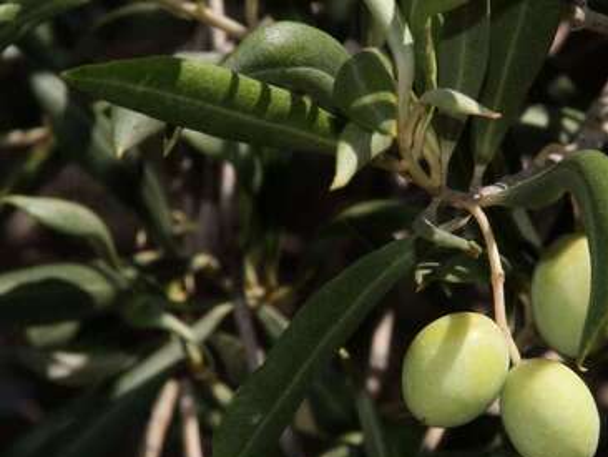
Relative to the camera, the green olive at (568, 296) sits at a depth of 371mm.
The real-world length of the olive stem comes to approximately 29mm.
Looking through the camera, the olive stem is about 374mm away.
